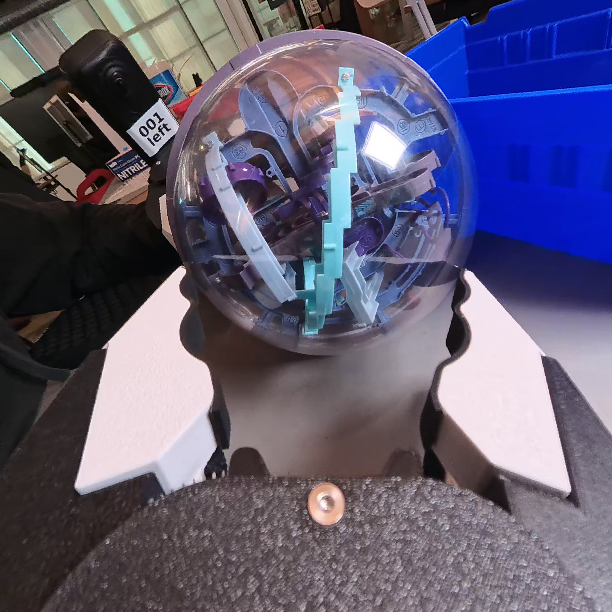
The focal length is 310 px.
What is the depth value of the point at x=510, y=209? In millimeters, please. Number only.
189
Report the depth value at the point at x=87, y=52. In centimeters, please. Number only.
20.4
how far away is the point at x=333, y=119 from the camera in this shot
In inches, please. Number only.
4.6
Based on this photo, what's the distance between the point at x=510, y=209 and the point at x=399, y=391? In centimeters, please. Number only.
13.9
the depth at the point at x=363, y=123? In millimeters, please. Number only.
119
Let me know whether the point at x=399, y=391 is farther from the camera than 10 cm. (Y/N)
Y.
